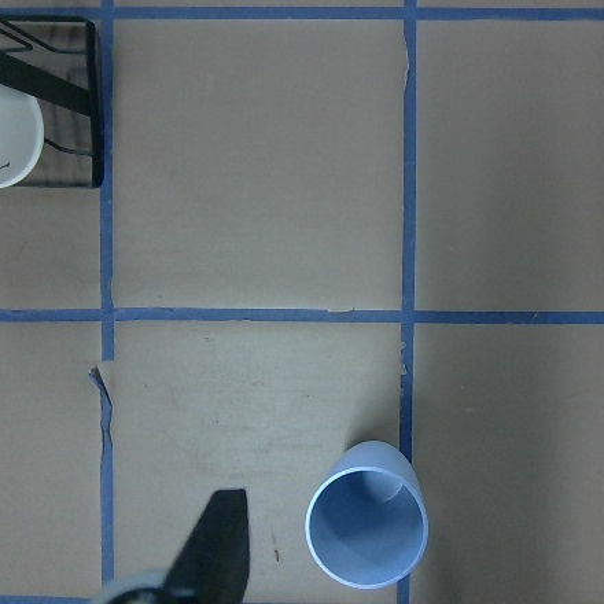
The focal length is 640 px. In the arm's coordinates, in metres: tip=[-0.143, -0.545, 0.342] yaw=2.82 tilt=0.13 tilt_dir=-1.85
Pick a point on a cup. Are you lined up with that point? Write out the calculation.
Cup: at (367, 527)
Going straight down, the gripper lands at: (410, 355)
Offset right in the image: about -0.036 m
Offset up in the image: about -0.124 m
Image right, in the arm's axes = (cos(yaw), sin(yaw)) = (cos(2.82), sin(2.82)) = (-0.949, 0.316)
Image up, in the arm's axes = (-sin(yaw), cos(yaw)) = (-0.316, -0.949)
Move = offset right * image right + offset up * image up = -0.036 * (-0.949, 0.316) + (-0.124) * (-0.316, -0.949) = (0.073, 0.106) m
Target = tip + move = (-0.143, -0.545) + (0.073, 0.106) = (-0.070, -0.439) m
Distance to move = sqrt(0.073^2 + 0.106^2) = 0.129 m
Lined up (within 0.02 m)? 0.129 >= 0.02, so no
